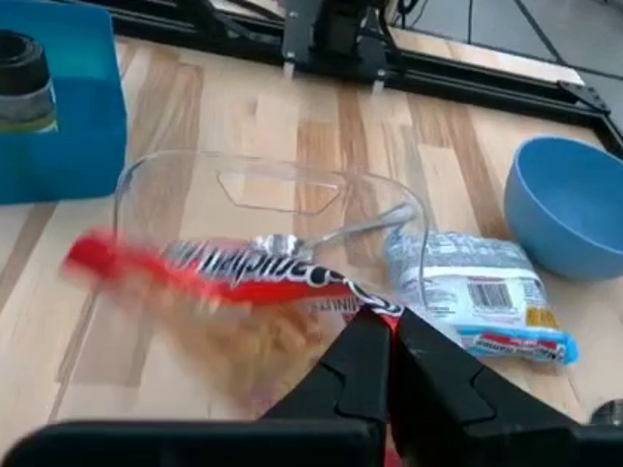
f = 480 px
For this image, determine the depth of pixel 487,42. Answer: 312.6 cm
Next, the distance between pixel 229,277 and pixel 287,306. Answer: 1.9 cm
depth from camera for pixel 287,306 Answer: 12.2 cm
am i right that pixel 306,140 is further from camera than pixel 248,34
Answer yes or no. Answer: no
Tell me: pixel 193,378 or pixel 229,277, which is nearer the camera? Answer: pixel 229,277
